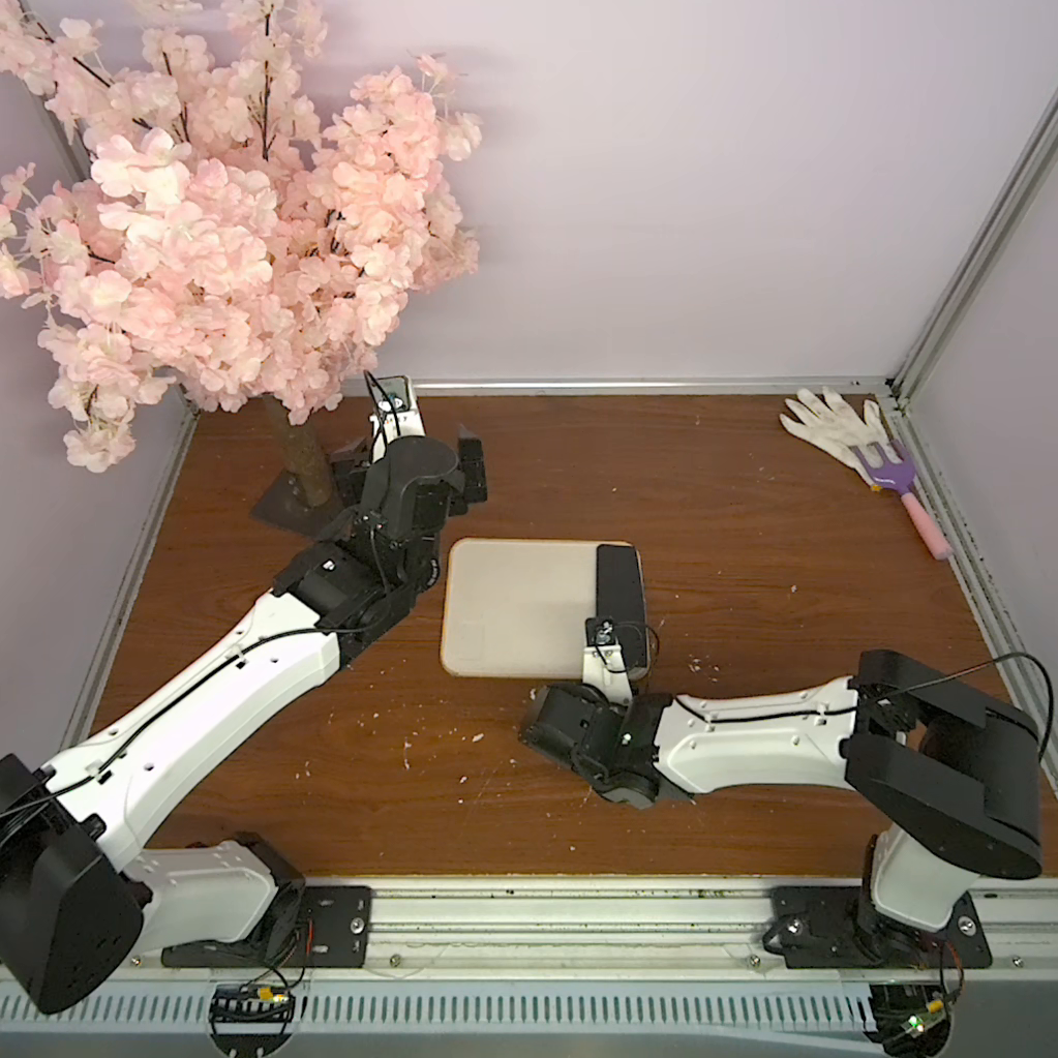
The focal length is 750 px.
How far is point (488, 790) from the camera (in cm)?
83.9
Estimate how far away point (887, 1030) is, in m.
0.702
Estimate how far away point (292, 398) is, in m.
0.830
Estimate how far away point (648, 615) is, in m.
0.966
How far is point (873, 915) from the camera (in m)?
0.639
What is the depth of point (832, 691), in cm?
51.2
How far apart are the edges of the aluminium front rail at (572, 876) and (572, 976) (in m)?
0.086
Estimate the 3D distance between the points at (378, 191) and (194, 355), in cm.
23.1
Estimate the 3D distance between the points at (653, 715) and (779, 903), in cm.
30.2
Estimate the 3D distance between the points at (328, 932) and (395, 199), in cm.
72.9
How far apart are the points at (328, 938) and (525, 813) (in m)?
0.231
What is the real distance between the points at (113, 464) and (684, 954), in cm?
76.3
